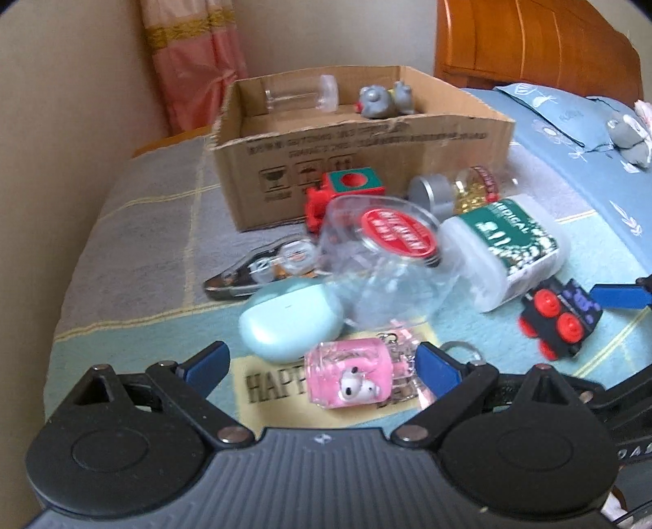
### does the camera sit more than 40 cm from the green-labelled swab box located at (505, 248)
no

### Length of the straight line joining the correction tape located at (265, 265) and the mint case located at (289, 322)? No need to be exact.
approx. 6 cm

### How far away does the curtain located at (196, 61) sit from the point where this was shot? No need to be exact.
approx. 53 cm

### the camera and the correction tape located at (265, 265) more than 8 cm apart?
yes

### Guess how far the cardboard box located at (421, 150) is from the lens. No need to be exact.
approx. 20 cm

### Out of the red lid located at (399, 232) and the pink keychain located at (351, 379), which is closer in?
the pink keychain

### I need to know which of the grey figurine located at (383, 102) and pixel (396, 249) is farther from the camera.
the grey figurine located at (383, 102)

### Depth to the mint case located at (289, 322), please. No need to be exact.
approx. 15 cm

